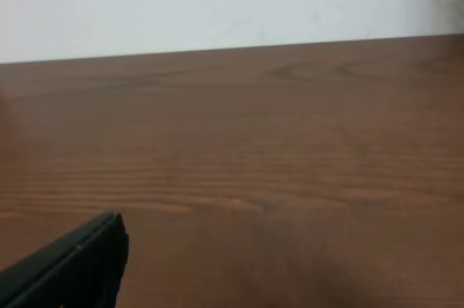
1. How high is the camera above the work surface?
roughly 9.6 in
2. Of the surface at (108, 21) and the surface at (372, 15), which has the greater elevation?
the surface at (108, 21)
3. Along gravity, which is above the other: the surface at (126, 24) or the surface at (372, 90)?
the surface at (126, 24)
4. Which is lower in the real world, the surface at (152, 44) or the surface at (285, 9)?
the surface at (152, 44)
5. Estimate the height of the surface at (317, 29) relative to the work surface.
roughly 0.8 in
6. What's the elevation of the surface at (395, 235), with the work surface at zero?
roughly 0.0 in
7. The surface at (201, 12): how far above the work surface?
roughly 2.5 in
